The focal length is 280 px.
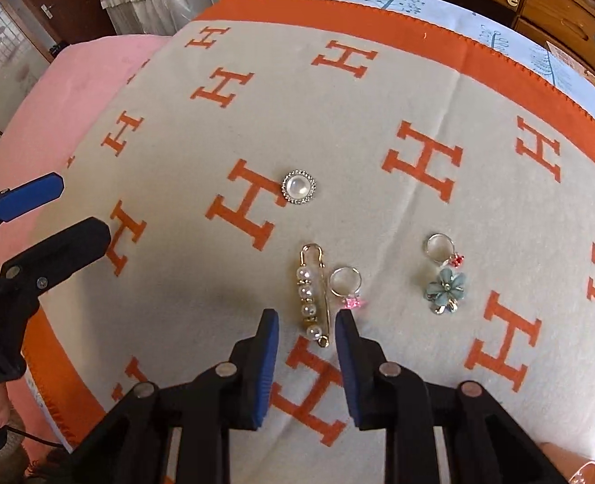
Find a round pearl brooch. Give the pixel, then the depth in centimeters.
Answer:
[300, 187], 15.9 centimeters

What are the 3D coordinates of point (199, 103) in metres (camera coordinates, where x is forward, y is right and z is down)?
(0.200, -0.084, -0.116)

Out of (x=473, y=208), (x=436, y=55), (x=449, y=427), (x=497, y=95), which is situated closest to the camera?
(x=449, y=427)

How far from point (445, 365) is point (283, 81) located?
22.2cm

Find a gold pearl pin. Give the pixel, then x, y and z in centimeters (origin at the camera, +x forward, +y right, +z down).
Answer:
[311,296], at (13.9, 0.7, 2.8)

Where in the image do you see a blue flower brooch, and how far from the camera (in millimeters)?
(445, 289), 124 millimeters

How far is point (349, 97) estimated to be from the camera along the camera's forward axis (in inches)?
6.87

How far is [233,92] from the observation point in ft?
0.644

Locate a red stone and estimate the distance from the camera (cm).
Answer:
[440, 248], 13.5 cm

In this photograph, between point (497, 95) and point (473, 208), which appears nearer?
point (473, 208)

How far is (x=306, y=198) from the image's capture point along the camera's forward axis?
0.510 feet

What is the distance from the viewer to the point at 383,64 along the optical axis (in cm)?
18.1

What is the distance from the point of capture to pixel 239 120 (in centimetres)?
18.5

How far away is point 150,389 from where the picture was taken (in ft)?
0.208

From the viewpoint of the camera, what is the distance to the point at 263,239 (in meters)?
0.154

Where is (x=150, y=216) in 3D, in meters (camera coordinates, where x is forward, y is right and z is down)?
(0.174, -0.104, -0.018)

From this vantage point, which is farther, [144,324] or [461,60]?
[461,60]

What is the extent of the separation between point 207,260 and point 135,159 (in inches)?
4.81

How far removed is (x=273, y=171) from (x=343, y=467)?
0.177 meters

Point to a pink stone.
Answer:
[352,303]

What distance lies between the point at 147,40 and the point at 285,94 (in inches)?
28.31

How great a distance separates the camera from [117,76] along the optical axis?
496 mm
